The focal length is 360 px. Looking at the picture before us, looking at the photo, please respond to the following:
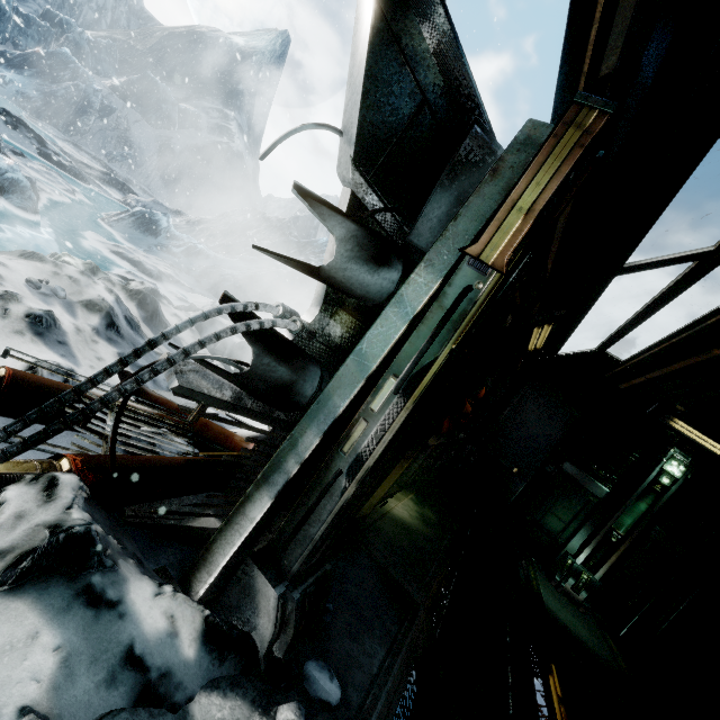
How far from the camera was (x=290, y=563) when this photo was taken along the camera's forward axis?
1.70 metres

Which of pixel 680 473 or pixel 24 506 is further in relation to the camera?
pixel 680 473

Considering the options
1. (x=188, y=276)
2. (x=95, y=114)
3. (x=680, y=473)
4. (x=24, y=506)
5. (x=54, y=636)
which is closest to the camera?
(x=54, y=636)

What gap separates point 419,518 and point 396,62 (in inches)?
183

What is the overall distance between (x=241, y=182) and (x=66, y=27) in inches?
973

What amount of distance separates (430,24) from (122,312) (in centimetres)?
397

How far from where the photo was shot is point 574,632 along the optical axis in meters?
6.23

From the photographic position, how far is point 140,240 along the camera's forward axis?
13.2 metres

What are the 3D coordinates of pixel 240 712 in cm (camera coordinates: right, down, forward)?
(-49, 144, 147)

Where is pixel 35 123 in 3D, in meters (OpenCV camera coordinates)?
(-22.54, -16.45, 25.00)

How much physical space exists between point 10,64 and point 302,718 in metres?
46.0

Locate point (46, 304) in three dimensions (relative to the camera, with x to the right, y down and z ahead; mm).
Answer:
(-2847, -506, 3271)

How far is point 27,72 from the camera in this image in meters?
29.1

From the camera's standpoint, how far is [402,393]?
1484 millimetres

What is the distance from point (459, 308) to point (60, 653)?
183 cm

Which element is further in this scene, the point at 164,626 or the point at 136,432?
the point at 136,432

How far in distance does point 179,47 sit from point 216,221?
4700 centimetres

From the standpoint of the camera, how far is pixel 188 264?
1402cm

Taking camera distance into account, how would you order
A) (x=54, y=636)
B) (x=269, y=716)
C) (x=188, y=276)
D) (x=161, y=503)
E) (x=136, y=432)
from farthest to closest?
1. (x=188, y=276)
2. (x=136, y=432)
3. (x=161, y=503)
4. (x=269, y=716)
5. (x=54, y=636)

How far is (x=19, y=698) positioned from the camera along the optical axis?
1.06 metres

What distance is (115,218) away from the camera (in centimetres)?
1301

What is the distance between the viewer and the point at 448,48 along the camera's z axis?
150cm

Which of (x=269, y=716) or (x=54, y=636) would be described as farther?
(x=269, y=716)
